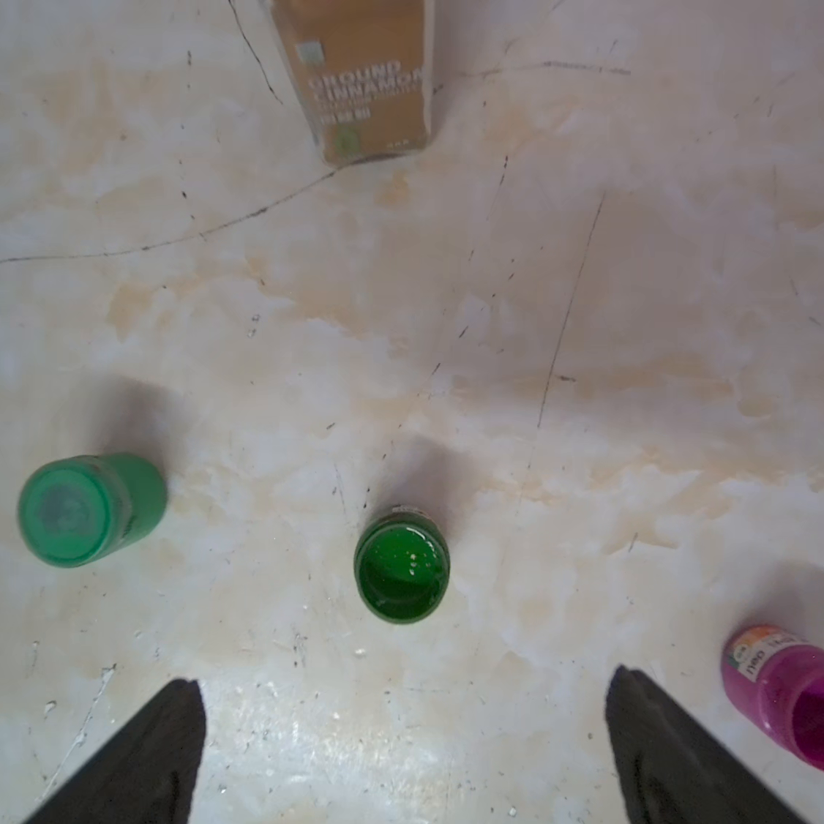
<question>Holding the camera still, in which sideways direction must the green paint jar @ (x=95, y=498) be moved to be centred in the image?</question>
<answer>right</answer>
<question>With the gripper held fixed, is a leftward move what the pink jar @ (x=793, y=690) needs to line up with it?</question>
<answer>yes</answer>
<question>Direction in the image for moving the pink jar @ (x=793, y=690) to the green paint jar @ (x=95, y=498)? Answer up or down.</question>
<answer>up</answer>
